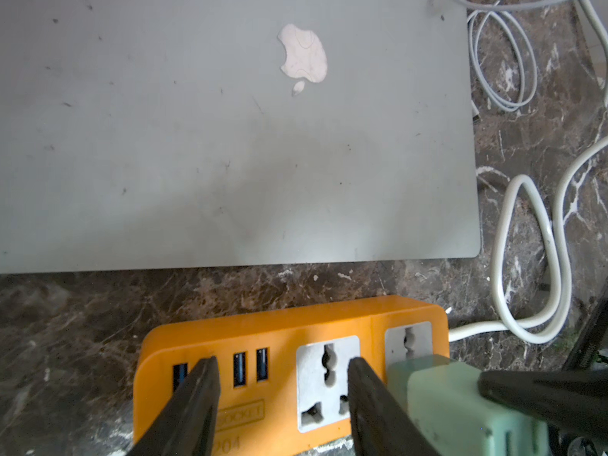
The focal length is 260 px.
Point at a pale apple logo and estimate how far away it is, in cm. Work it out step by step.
Location: (305, 63)
Edge pixels: (300, 29), (305, 78)
Size in the image = sqrt((305 - 300)**2 + (78 - 29)**2) = 49 px
Actual size ~ 2.6 cm
Depth = focal length * actual size / size in the image = 260 * 2.6 / 49 = 13.8 cm
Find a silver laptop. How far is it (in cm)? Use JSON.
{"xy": [119, 139], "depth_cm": 10.5}
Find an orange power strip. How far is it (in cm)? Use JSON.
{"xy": [258, 411], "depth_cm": 10.3}
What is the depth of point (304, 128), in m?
0.14
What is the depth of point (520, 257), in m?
0.24
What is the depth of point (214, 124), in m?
0.12
